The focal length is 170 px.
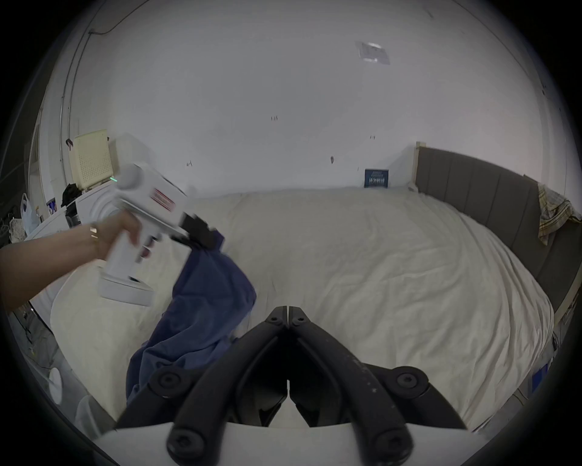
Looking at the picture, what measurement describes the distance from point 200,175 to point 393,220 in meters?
1.202

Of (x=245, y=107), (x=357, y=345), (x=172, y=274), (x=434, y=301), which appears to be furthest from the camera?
(x=245, y=107)

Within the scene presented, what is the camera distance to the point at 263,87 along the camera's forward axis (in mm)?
788

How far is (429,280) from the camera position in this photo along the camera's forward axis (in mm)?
313

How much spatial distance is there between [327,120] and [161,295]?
1.142m

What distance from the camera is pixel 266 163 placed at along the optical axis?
1.029 meters

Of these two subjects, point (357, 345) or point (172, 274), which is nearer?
point (357, 345)

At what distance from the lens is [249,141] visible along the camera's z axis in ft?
3.164

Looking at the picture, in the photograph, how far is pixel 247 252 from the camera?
0.481 m

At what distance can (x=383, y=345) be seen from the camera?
221 millimetres

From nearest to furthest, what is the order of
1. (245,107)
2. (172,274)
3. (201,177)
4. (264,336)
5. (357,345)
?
(264,336) < (357,345) < (172,274) < (245,107) < (201,177)

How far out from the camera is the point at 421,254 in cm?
39.2

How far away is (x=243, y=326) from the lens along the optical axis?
28.2cm

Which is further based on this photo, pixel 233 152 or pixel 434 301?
pixel 233 152

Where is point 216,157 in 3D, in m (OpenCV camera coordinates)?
(-0.498, -0.509, 1.013)

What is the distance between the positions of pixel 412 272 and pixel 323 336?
1.289 ft

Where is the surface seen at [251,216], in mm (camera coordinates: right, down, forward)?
(-163, -70, 697)

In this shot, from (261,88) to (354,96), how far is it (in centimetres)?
56.7

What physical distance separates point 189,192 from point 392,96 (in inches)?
62.58

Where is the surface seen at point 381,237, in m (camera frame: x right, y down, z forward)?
(0.281, 0.012, 0.488)

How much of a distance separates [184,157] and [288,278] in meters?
1.179

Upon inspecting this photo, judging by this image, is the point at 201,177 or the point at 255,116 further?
the point at 201,177

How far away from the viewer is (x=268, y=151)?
99.3 centimetres
